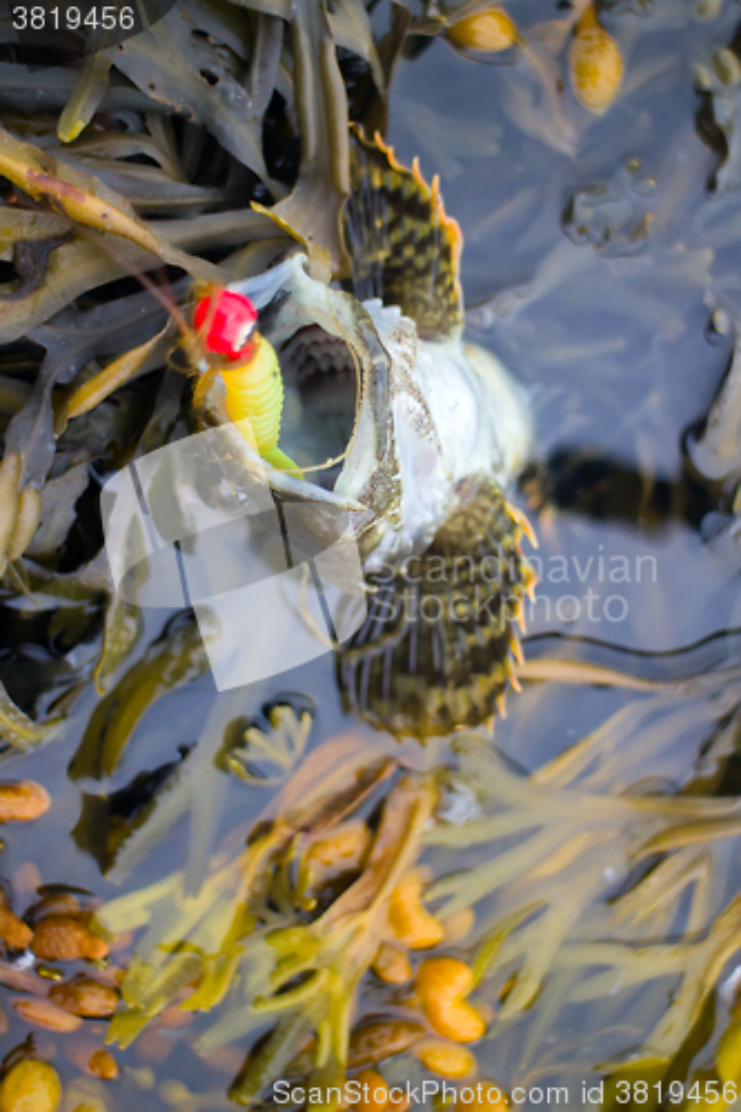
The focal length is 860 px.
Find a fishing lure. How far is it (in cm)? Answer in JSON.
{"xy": [243, 370], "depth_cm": 21.1}
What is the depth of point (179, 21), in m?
0.280
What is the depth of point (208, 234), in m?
0.300
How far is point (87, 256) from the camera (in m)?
0.265
